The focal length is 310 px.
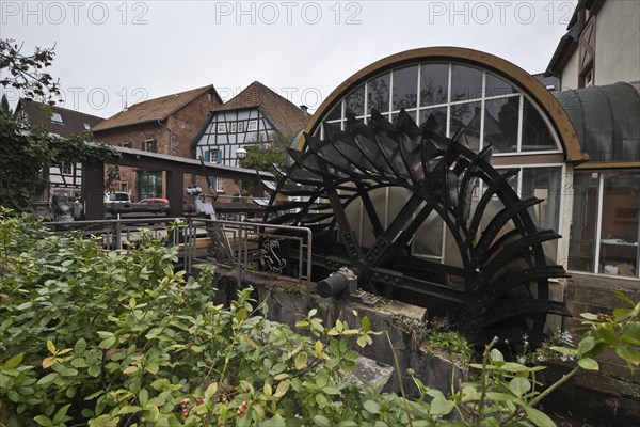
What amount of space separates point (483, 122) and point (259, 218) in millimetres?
7201

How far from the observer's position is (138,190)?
77.2 feet

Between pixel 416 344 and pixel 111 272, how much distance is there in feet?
10.5

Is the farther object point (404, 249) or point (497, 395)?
point (404, 249)

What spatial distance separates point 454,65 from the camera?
5715mm

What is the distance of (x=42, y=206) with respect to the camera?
9.48 metres

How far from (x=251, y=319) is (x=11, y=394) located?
0.82 meters

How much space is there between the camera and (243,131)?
20.8 meters

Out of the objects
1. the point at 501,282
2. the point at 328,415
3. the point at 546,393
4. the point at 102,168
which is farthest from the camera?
the point at 102,168

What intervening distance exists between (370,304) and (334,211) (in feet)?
6.67

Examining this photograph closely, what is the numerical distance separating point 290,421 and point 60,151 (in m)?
8.06

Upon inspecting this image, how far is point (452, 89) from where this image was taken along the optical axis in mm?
5762

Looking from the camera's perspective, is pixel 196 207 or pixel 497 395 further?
pixel 196 207

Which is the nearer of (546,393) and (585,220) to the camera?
(546,393)

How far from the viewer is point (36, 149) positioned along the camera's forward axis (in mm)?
6191

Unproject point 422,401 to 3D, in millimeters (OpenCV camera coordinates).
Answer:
(325, 594, 989)

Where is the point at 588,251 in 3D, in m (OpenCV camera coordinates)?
(4.98, 0.70, 5.82)

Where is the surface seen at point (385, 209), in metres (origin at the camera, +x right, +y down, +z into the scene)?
(1.36, -0.08, 6.48)

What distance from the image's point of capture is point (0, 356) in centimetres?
127

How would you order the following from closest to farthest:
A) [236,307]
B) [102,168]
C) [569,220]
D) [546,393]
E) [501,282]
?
[546,393]
[236,307]
[501,282]
[569,220]
[102,168]

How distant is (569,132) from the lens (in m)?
5.03

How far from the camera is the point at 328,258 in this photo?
5539mm

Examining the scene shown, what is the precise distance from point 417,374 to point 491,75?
501 cm
